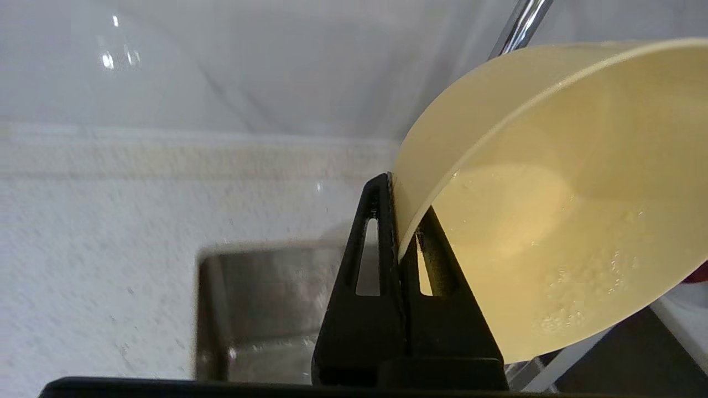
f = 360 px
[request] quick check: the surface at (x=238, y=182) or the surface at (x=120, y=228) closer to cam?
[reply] the surface at (x=120, y=228)
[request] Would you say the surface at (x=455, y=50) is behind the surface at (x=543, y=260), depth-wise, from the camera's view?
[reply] yes
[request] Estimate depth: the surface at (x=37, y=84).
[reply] 33.8 centimeters
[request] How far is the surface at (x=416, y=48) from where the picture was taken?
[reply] 39.0 centimeters
